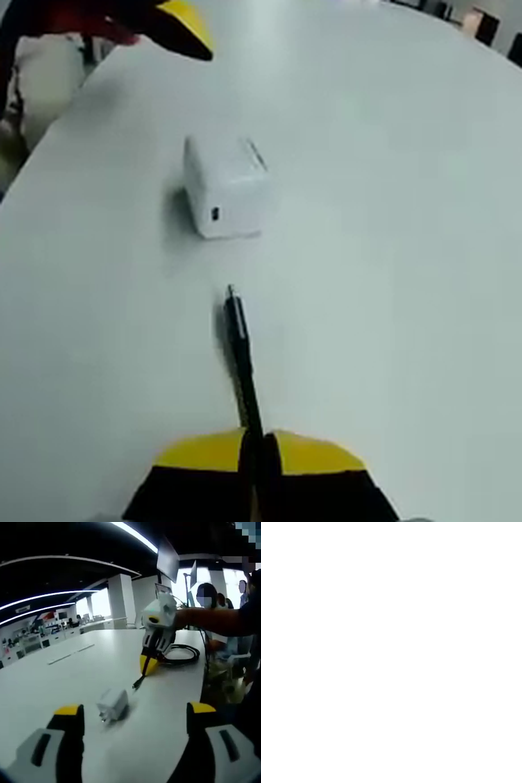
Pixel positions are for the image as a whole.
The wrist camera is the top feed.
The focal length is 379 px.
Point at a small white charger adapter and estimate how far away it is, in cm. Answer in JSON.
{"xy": [228, 181], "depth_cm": 16.1}
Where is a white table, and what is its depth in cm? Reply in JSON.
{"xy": [470, 245], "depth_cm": 21.6}
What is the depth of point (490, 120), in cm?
40.9
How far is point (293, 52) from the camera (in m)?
0.426
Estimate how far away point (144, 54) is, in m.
0.362
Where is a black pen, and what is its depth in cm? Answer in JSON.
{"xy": [238, 352], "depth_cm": 13.8}
